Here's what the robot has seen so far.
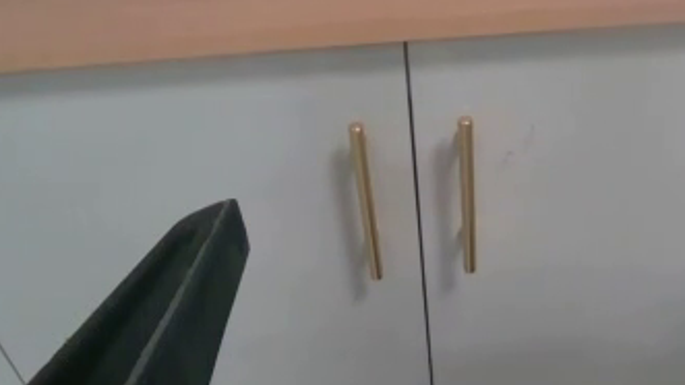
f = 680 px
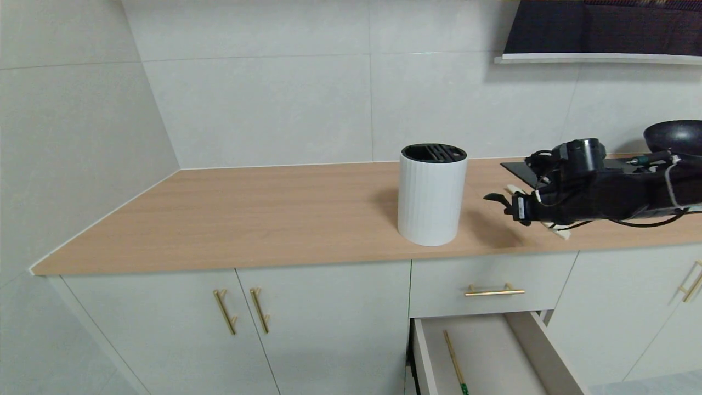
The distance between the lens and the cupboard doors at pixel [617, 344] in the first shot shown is 67.3 cm.
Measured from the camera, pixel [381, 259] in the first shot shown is 60.6 cm away.
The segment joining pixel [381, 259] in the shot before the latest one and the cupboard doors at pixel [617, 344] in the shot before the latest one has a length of 28.4 cm.
